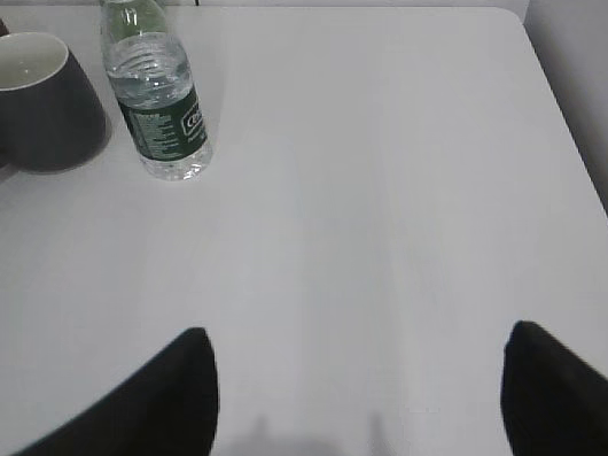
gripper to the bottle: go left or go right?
left
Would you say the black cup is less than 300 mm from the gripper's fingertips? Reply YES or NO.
NO
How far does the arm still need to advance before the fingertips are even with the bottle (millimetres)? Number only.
314
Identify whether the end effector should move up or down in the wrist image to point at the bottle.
up
